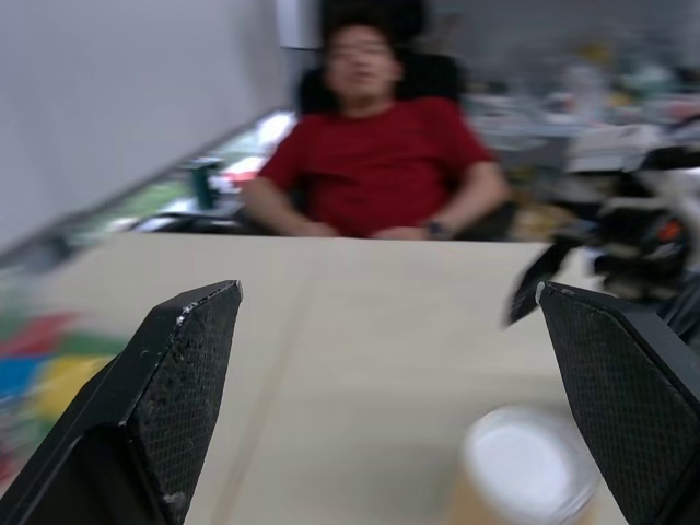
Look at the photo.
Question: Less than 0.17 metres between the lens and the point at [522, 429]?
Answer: no

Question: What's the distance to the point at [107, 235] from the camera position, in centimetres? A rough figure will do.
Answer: It's roughly 78 centimetres from the lens.

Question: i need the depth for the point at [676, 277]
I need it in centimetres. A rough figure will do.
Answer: 27 centimetres from the camera.

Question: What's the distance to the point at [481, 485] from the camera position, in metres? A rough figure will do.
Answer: 0.23 metres or so.

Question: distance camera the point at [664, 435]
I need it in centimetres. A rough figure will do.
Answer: Approximately 6 centimetres.

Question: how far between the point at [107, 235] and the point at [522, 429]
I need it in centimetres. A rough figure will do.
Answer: 78 centimetres

